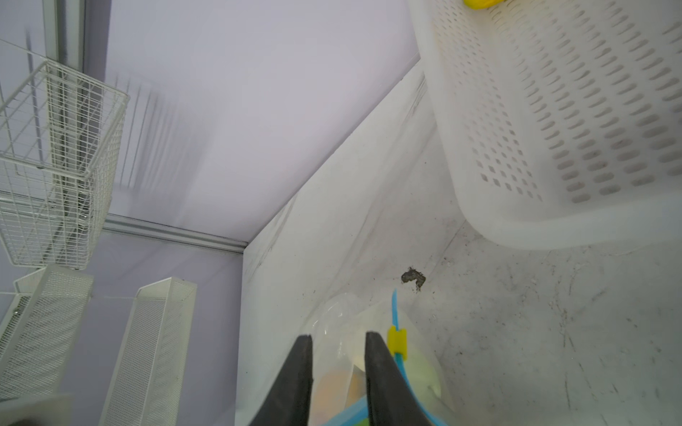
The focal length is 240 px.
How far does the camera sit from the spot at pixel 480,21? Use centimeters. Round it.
About 28 centimeters.

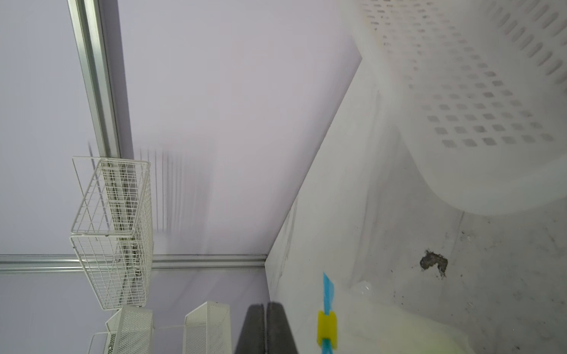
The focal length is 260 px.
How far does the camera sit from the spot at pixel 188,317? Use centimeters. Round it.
About 60 centimeters.

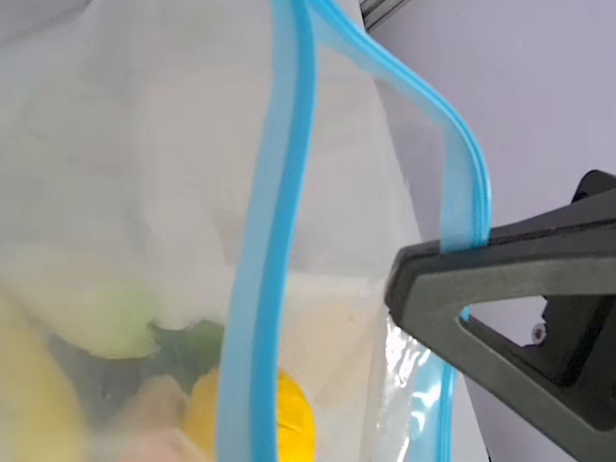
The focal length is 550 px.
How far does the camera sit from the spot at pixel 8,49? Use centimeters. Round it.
About 45 centimeters.

